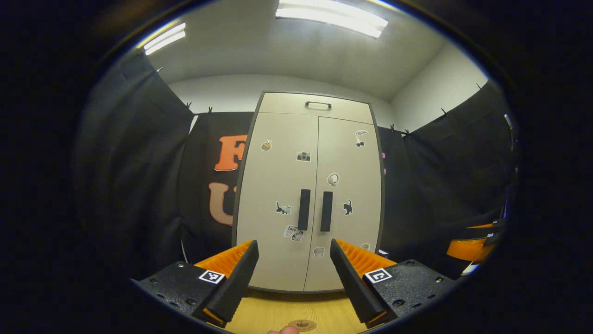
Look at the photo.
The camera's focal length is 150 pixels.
the tall beige cabinet camera depth: 0.476 m
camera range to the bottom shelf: No bottom shelf visible
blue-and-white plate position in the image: Not in this picture
